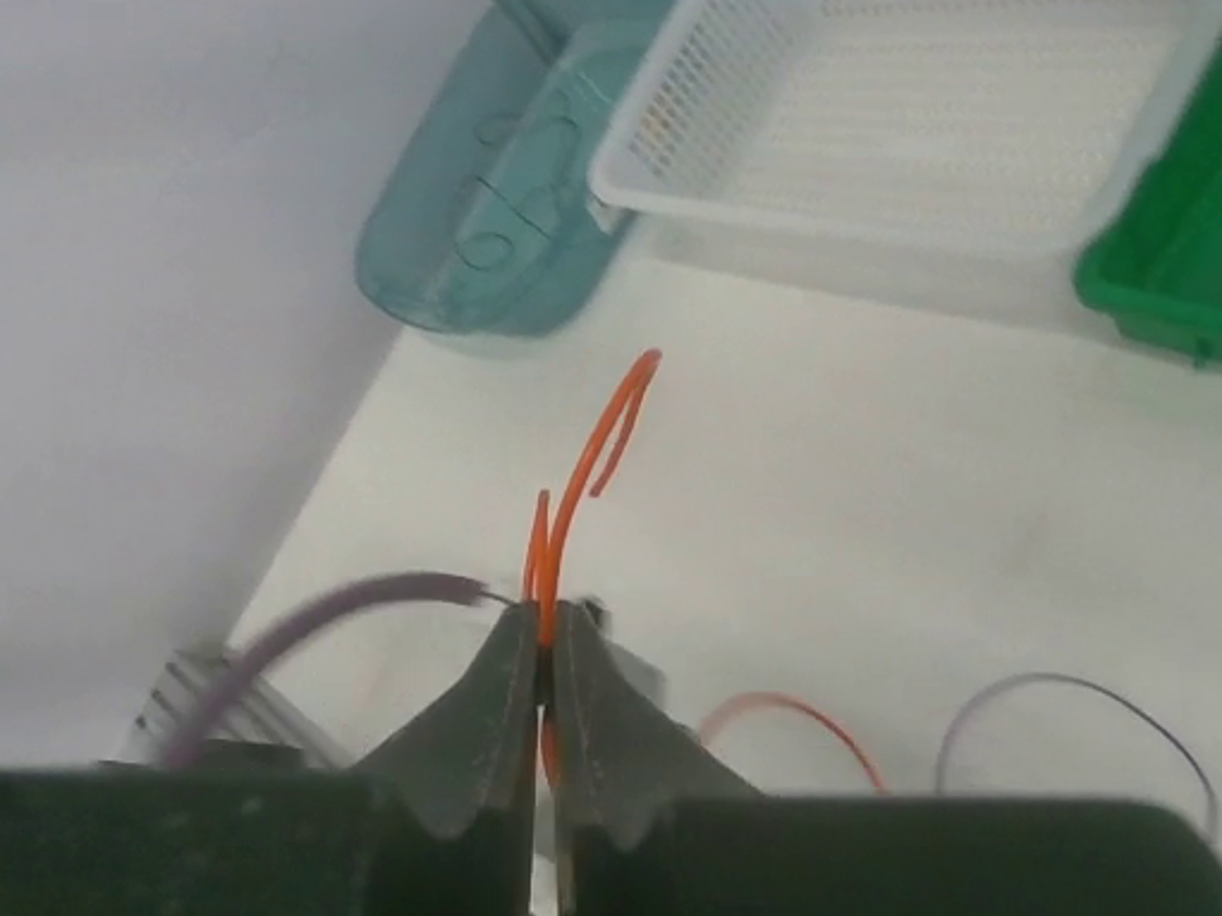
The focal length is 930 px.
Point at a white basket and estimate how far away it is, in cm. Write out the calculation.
Position in the image: (948, 87)
Opposite edges: (630, 90), (1192, 90)
Size in pixels = 1192 - 630 = 562 px
Physical size ≈ 35.2 cm
Depth = focal length * physical size / size in pixels = 930 * 35.2 / 562 = 58.2 cm
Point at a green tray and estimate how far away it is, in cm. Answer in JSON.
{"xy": [1199, 271], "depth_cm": 51.2}
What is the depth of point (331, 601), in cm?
79.9
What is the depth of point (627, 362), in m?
0.719
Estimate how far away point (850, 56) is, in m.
0.706
